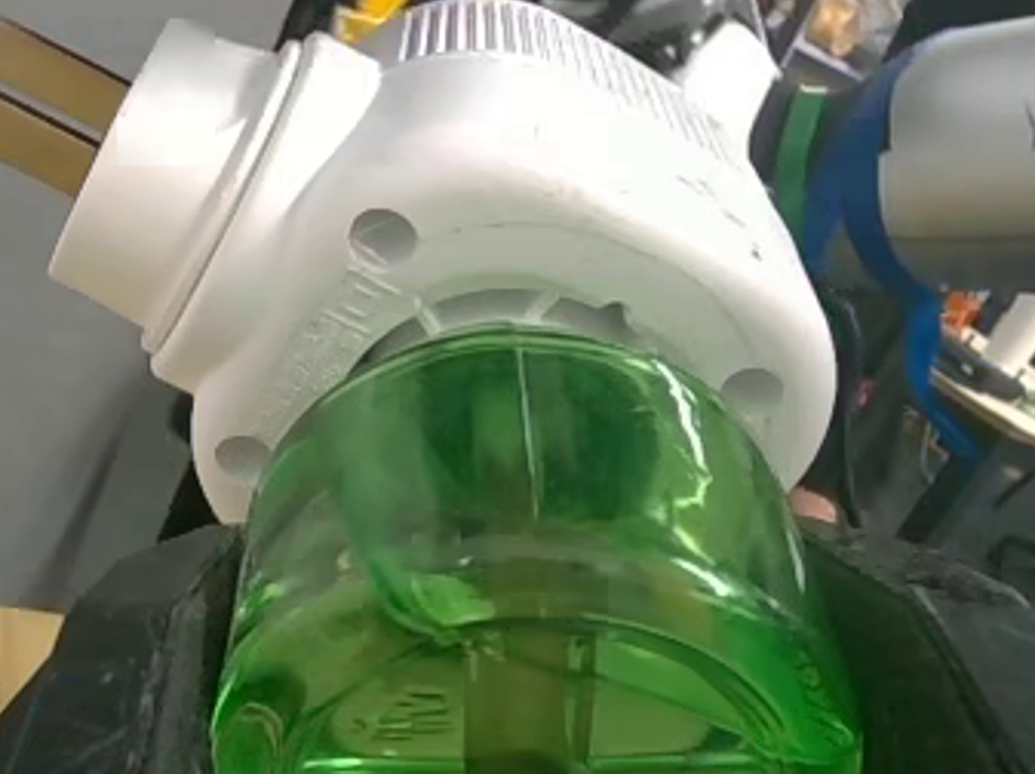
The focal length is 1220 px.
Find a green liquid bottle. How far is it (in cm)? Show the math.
Location: (538, 714)
Edge pixels: (241, 601), (852, 705)
Span in pixels = sqrt((852 - 241)^2 + (705 - 601)^2) = 620 px
True span: about 4.0 cm
Depth = focal length * true span / span in pixels = 1220 * 4.0 / 620 = 7.9 cm
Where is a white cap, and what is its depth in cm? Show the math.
Location: (155, 201)
Edge pixels: (106, 304), (232, 44)
Span in pixels = sqrt((232 - 106)^2 + (304 - 44)^2) = 289 px
True span: about 2.6 cm
Depth = focal length * true span / span in pixels = 1220 * 2.6 / 289 = 11.0 cm
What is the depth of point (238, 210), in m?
0.106
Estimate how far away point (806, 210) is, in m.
0.316
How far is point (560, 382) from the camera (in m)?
0.087
